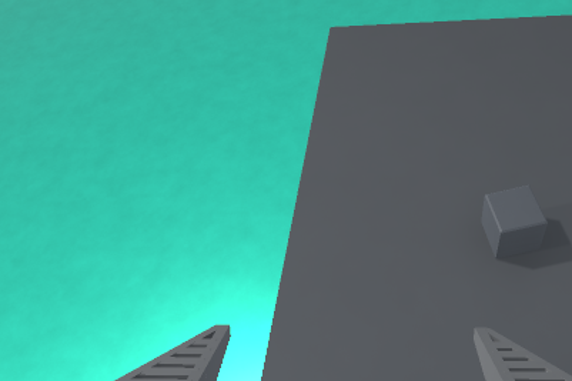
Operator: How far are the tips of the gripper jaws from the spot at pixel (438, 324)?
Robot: I'd put it at 23.4 cm.
